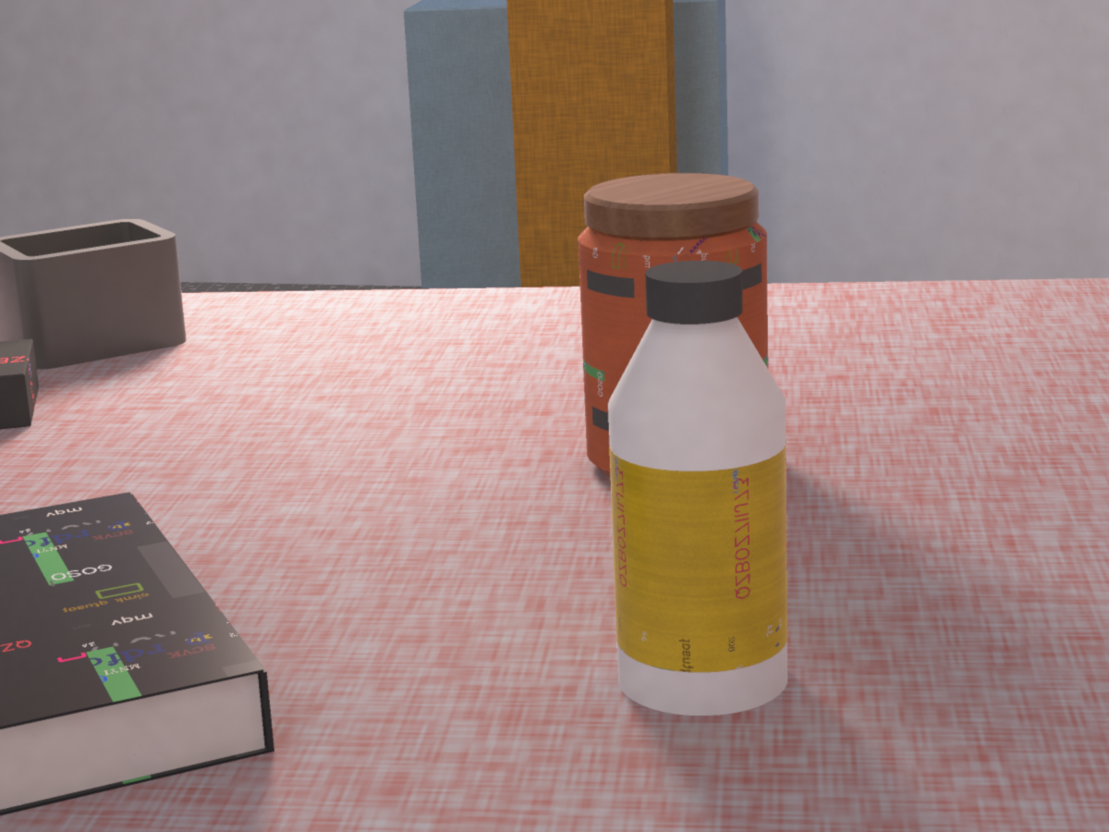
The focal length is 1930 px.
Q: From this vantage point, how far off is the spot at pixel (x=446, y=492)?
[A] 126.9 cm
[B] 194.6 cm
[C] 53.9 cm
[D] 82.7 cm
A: [D]
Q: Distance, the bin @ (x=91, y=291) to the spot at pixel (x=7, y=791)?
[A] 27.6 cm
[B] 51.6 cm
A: [B]
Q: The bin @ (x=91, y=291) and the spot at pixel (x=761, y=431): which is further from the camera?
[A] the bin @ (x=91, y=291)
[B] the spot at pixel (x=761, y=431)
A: [A]
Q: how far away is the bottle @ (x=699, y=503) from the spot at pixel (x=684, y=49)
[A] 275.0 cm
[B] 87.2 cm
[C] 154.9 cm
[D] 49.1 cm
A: [A]
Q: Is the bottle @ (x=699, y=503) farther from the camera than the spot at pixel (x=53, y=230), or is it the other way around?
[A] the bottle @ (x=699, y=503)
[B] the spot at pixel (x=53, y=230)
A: [B]
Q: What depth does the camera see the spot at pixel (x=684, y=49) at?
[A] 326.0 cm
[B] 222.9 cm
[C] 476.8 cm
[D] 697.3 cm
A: [A]
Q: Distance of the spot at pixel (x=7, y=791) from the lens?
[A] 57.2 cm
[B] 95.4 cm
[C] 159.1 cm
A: [A]
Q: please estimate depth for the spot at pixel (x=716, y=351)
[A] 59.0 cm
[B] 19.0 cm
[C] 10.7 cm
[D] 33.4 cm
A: [A]
